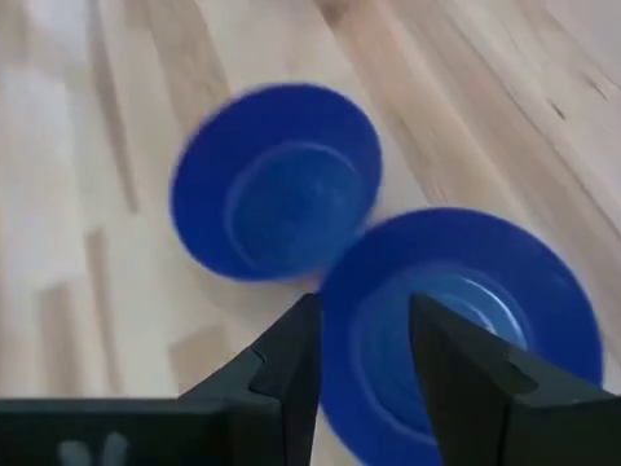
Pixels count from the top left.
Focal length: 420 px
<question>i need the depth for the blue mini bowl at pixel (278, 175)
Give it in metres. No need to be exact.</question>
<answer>0.27 m.</answer>
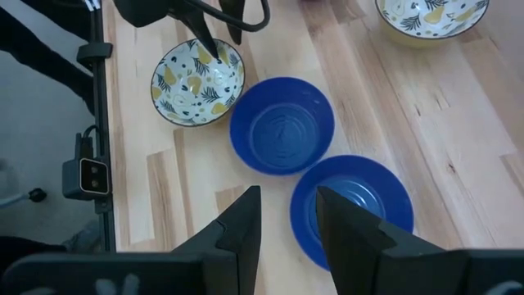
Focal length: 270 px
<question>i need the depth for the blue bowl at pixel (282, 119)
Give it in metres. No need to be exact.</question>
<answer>0.35 m.</answer>
